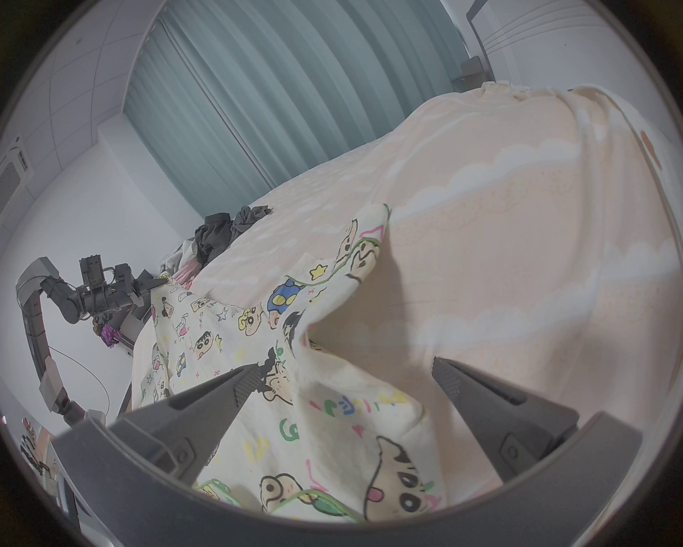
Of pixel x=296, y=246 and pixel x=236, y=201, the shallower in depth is pixel x=296, y=246.
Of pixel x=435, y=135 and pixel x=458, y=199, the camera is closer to pixel x=458, y=199.
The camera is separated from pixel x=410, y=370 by 8.5cm.
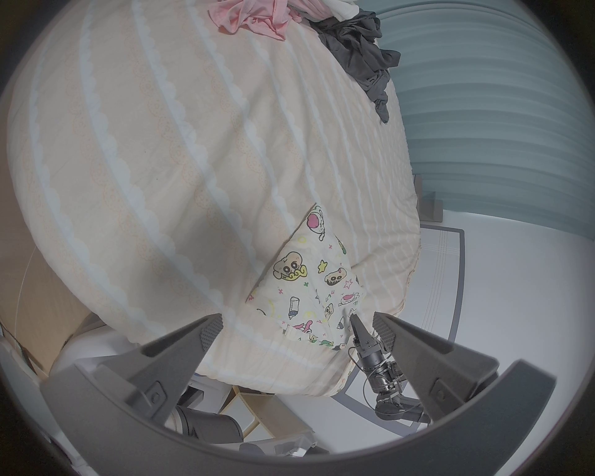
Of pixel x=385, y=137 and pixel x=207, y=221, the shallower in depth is pixel x=207, y=221.
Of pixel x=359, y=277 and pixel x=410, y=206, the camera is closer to pixel x=359, y=277.
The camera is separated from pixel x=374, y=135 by 44.2cm.
